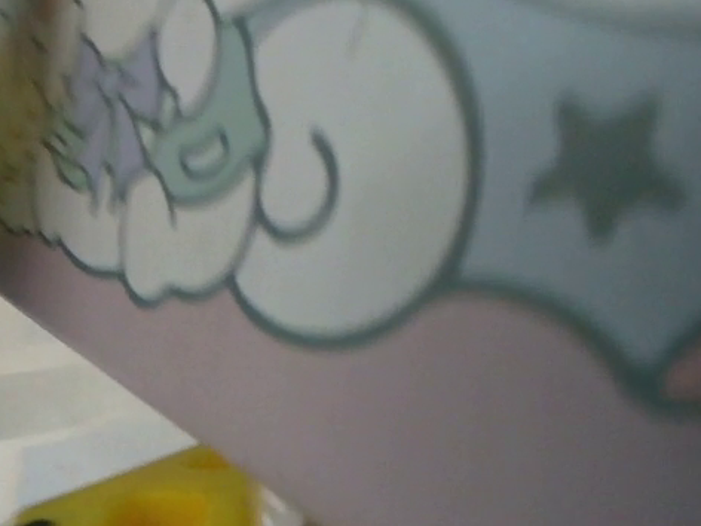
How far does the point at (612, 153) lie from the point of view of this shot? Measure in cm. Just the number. 4.0
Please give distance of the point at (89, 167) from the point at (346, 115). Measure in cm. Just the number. 4.1
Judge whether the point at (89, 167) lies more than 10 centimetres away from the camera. Nope.
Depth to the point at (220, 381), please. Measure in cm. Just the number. 6.4
